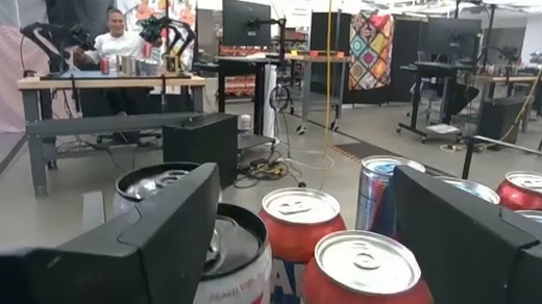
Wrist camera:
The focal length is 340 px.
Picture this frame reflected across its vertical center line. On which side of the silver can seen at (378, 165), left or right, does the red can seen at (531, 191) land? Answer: left
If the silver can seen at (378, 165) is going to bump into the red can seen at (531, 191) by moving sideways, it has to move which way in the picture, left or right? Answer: right
